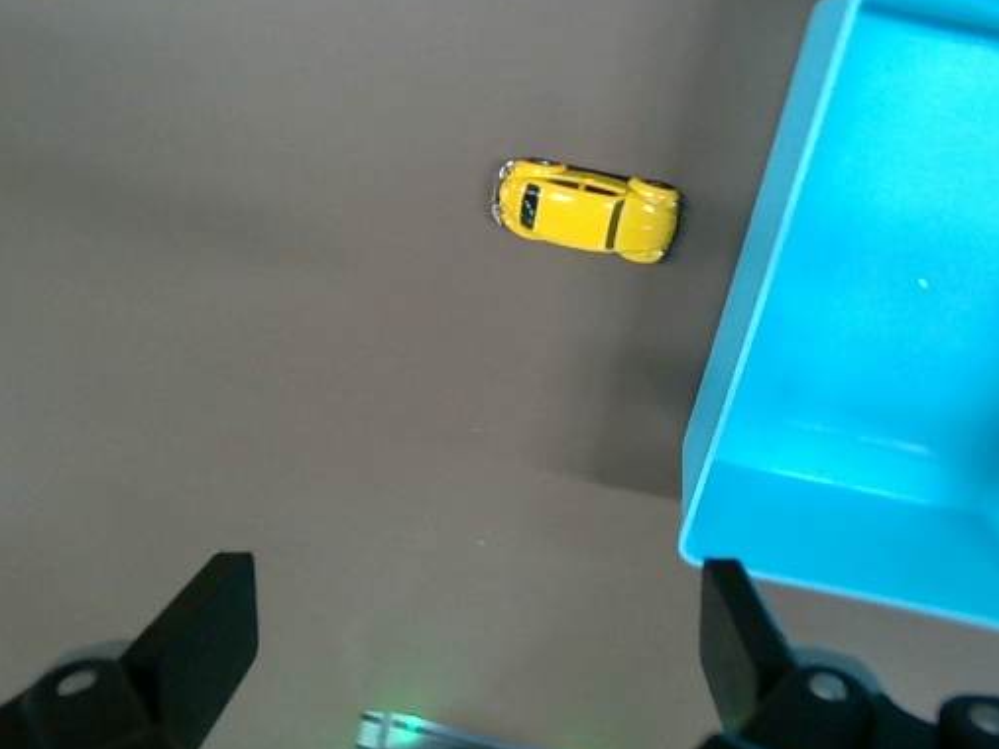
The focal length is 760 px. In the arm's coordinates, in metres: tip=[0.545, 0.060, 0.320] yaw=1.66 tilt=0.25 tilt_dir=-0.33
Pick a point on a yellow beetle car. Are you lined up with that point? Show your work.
Yellow beetle car: at (545, 201)
Where the gripper would land: (561, 232)
Offset right in the picture ≈ -0.008 m
Offset up in the picture ≈ 0.019 m
Picture right, in the arm's axes = (cos(yaw), sin(yaw)) = (cos(1.66), sin(1.66)) = (-0.089, 0.996)
Picture up, in the arm's axes = (-sin(yaw), cos(yaw)) = (-0.996, -0.089)
Move = offset right · picture right + offset up · picture up = -0.008 · (-0.089, 0.996) + 0.019 · (-0.996, -0.089) = (-0.018, -0.010) m
New position = tip + move = (0.545, 0.060) + (-0.018, -0.010) = (0.527, 0.050) m
Distance to move = √((-0.018)² + (-0.010)²) = 0.021 m
Lined up (within 0.02 m)? 0.021 ≥ 0.02, so no
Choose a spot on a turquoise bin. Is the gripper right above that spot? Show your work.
Turquoise bin: at (927, 423)
Where the gripper would land: (561, 232)
Offset right in the picture ≈ 0.238 m
Offset up in the picture ≈ -0.135 m
Picture right, in the arm's axes = (cos(yaw), sin(yaw)) = (cos(1.66), sin(1.66)) = (-0.089, 0.996)
Picture up, in the arm's axes = (-sin(yaw), cos(yaw)) = (-0.996, -0.089)
Move = offset right · picture right + offset up · picture up = 0.238 · (-0.089, 0.996) + (-0.135) · (-0.996, -0.089) = (0.113, 0.249) m
New position = tip + move = (0.545, 0.060) + (0.113, 0.249) = (0.658, 0.309) m
Distance to move = √(0.113² + 0.249²) = 0.273 m
Lined up (within 0.02 m)? 0.273 ≥ 0.02, so no
